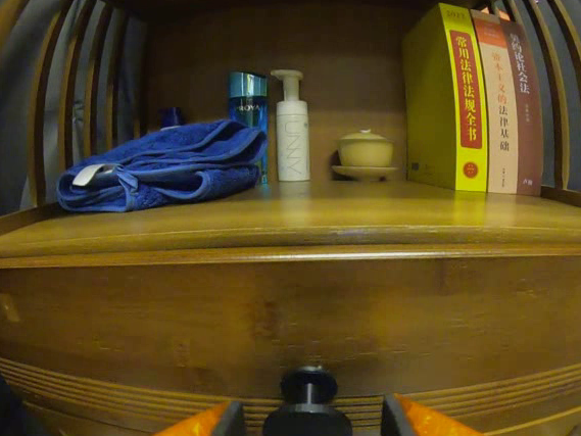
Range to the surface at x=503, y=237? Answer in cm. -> 12.8 centimeters
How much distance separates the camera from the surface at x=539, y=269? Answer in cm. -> 12.6 centimeters
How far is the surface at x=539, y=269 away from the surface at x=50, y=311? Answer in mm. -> 271 millimeters
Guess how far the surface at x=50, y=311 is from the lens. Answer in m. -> 0.149 meters
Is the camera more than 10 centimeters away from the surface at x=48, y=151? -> yes
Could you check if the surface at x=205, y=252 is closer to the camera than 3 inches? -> no
